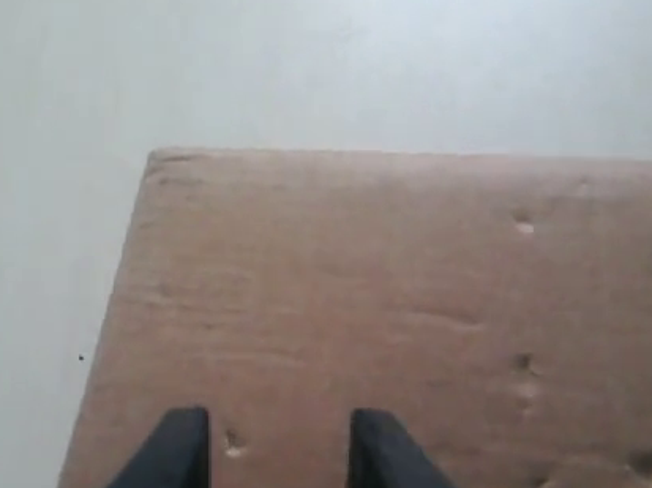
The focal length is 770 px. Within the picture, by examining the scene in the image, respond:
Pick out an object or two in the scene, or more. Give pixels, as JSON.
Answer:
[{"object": "box", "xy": [457, 310]}]

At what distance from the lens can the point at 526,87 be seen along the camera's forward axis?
0.994 ft

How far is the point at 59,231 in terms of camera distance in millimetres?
316

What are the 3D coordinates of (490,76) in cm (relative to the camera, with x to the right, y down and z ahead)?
(6.3, -6.5, 30.9)

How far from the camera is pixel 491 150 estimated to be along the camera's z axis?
0.964ft

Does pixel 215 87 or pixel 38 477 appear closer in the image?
pixel 38 477

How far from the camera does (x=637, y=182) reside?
14.6cm

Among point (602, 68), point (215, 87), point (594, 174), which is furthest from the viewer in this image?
point (215, 87)

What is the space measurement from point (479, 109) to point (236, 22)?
118mm

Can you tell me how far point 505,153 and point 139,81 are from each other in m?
0.16

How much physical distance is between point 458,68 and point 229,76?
0.10 m

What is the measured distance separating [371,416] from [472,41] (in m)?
0.23

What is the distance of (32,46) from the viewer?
0.37 meters

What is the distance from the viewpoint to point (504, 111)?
300mm

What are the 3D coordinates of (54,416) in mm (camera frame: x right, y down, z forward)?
(-99, 63, 279)

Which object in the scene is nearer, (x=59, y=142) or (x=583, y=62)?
(x=583, y=62)

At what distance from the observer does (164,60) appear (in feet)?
1.14

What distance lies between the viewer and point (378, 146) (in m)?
0.30
